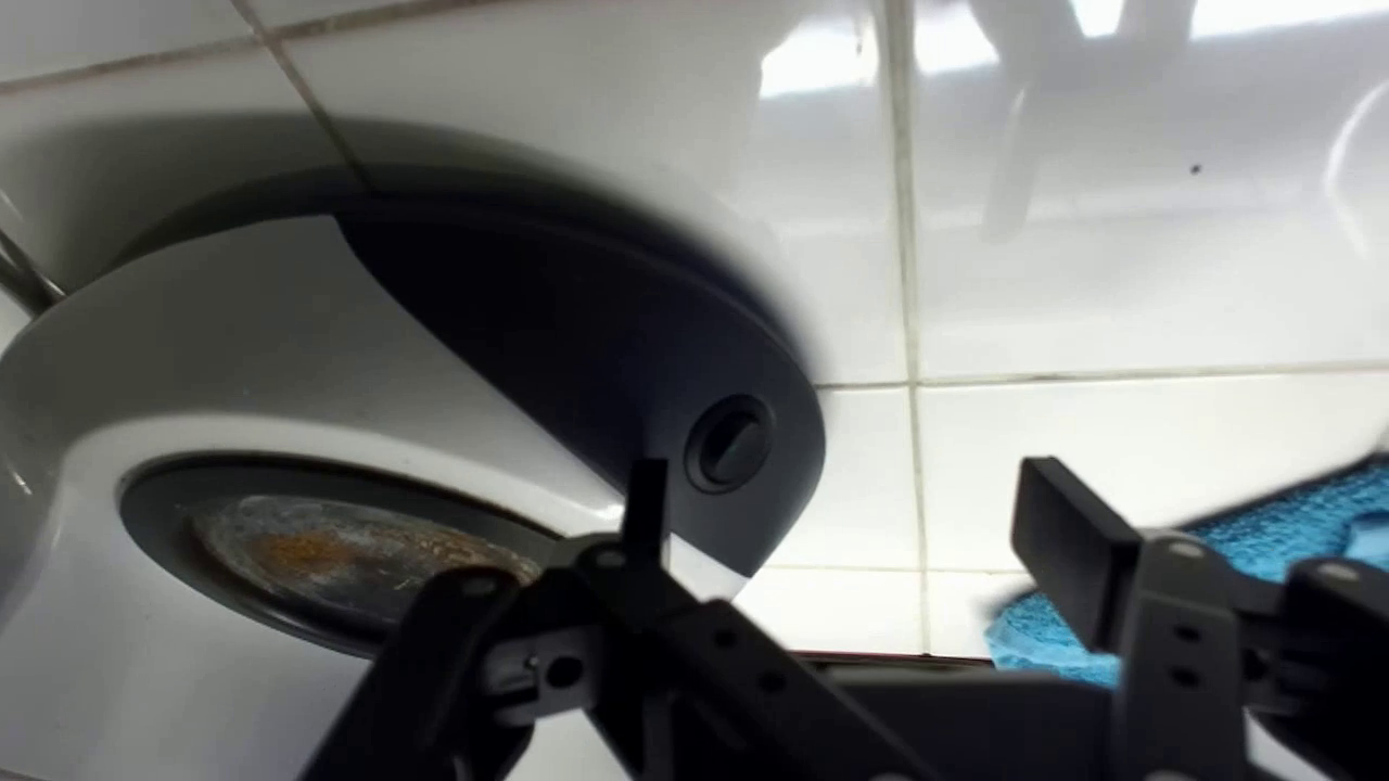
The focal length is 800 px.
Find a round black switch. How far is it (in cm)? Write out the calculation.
Position in the image: (729, 445)
Endpoints: (691, 482), (766, 406)
Size in the image = sqrt((766 - 691)^2 + (482 - 406)^2) = 107 px
Physical size ≈ 2.5 cm
Depth = focal length * physical size / size in the image = 800 * 2.5 / 107 = 18.7 cm
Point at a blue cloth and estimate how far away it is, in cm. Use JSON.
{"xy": [1292, 530], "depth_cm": 21.6}
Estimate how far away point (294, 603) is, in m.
0.222
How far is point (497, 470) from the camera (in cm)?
15.3
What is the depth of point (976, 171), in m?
0.148
